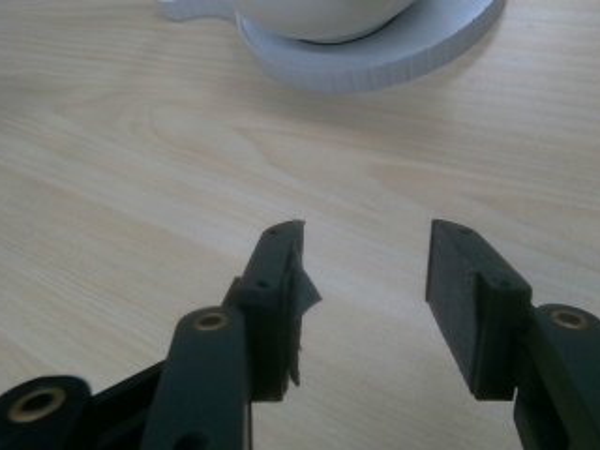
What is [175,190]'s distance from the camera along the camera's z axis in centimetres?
22.7

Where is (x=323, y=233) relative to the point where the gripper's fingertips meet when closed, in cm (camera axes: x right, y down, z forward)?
(-0.6, -0.3, 7.3)

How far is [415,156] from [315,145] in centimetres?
5.2

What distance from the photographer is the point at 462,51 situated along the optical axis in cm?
20.8

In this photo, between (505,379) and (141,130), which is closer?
(505,379)

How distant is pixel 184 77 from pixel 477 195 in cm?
20.2

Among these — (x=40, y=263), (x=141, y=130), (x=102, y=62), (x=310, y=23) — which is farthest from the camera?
(x=102, y=62)

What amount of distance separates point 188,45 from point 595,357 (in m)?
0.299

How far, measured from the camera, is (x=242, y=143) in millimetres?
227

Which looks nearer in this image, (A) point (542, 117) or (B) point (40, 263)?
(A) point (542, 117)

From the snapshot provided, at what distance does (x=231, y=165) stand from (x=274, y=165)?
2.5cm

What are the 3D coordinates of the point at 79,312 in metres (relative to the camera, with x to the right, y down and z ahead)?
(-0.108, 0.043, 0.207)

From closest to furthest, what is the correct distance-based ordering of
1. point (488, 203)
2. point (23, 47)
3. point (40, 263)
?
point (488, 203) → point (40, 263) → point (23, 47)

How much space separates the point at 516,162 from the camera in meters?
0.171

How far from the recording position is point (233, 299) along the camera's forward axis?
76mm

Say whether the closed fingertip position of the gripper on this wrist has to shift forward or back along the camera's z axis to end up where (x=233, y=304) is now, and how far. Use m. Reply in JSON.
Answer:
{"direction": "back", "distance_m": 0.037}

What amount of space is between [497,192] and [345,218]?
0.066 meters

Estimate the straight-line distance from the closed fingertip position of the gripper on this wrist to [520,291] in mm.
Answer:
48

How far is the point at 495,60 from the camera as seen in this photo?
0.200 m

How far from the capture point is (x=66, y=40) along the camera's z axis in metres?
0.347

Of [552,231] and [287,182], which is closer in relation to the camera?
[552,231]

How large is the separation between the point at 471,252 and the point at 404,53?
152mm

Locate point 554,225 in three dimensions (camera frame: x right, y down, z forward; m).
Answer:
(0.100, 0.000, 0.153)

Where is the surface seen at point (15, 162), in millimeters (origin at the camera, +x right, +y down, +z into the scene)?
(-189, -42, 285)

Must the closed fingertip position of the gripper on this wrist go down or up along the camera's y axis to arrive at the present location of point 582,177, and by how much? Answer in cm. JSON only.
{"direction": "up", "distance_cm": 2.6}

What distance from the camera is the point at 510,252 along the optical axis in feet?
0.505

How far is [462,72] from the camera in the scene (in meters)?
0.204
